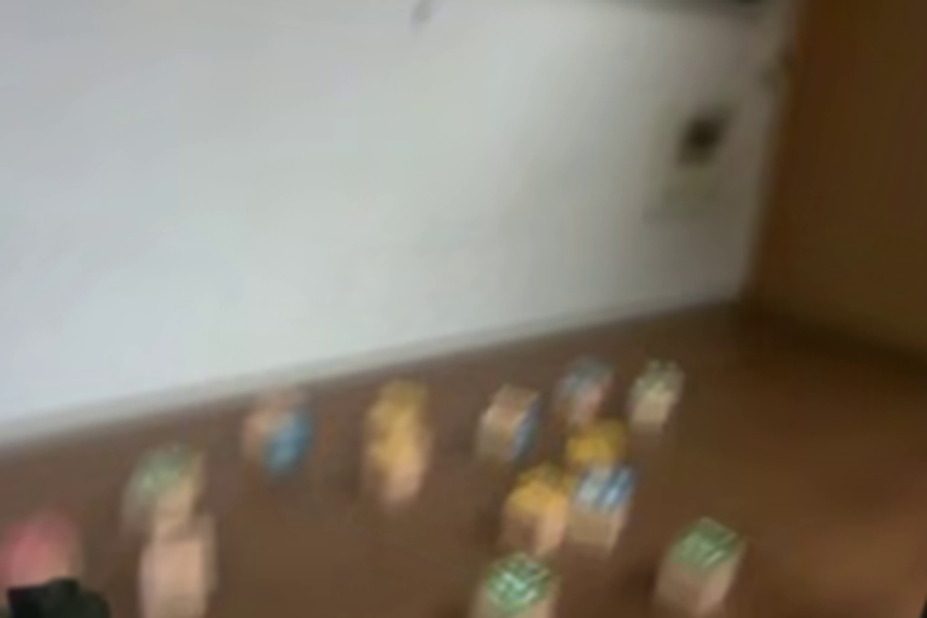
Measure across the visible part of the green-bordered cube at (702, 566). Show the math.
True size ~ 4.1 cm
Edges: (667, 552), (732, 578)
Size in the image = sqrt((732 - 667)**2 + (578 - 552)**2) = 70 px
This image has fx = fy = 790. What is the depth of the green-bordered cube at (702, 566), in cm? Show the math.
Depth = focal length * true size / size in the image = 790 * 4.1 / 70 = 46.3 cm
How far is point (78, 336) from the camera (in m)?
0.590
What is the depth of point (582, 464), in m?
0.565
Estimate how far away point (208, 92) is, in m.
0.599
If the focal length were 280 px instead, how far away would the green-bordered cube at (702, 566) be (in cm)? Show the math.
Depth = focal length * true size / size in the image = 280 * 4.1 / 70 = 16.4 cm
